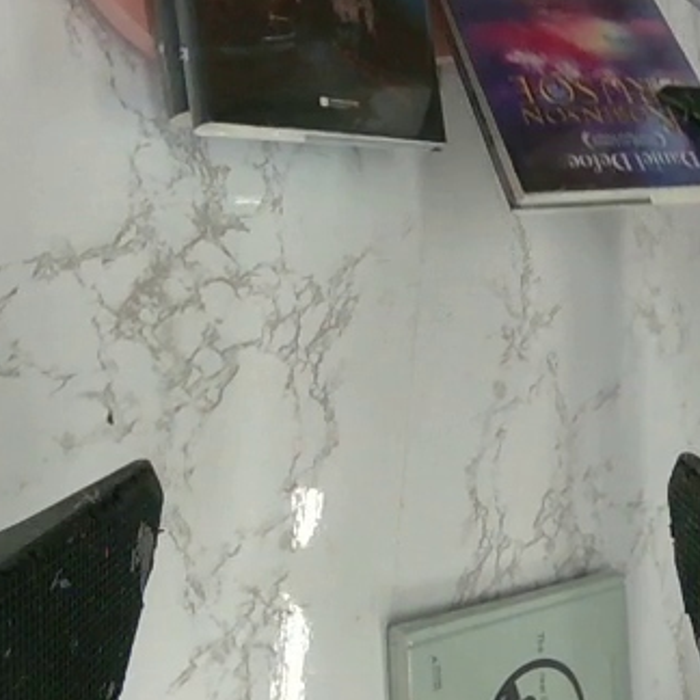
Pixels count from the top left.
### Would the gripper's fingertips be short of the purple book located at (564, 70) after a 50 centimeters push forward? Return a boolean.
false

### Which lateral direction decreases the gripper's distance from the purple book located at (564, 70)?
right

